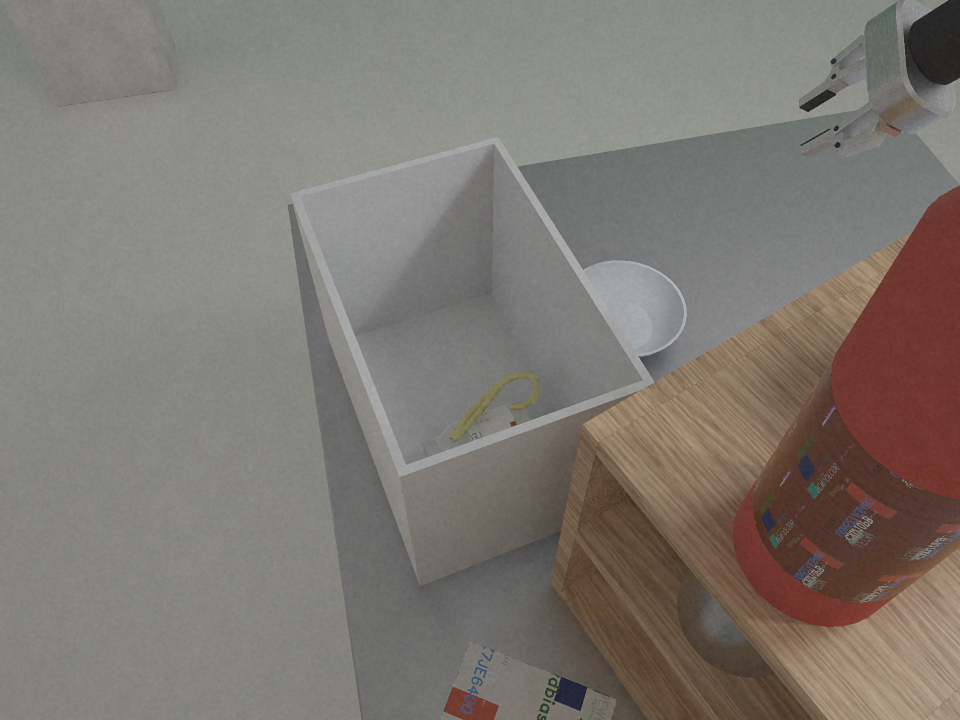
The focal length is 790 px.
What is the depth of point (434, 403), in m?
0.83
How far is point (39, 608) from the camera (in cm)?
135.7
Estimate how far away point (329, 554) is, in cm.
141.1
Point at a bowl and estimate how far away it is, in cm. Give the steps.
Pixel: (640, 303)
Edge pixels: (618, 260), (671, 343)
Size in pixels = sqrt((671 - 618)^2 + (343 - 260)^2) = 98 px
Actual size ≈ 11.5 cm
Distance = focal length * actual size / size in pixels = 790 * 11.5 / 98 = 92.7 cm
